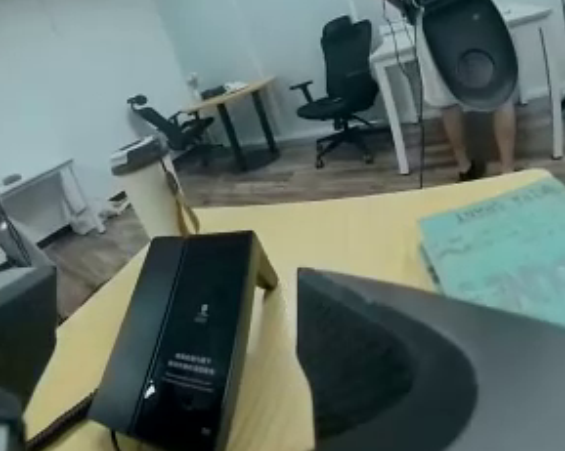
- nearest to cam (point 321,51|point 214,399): point 214,399
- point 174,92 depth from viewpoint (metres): 3.3
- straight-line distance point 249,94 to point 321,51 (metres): 0.8
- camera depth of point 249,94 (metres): 2.8
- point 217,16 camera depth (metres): 2.6
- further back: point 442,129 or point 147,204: point 442,129
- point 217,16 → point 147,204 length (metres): 3.1
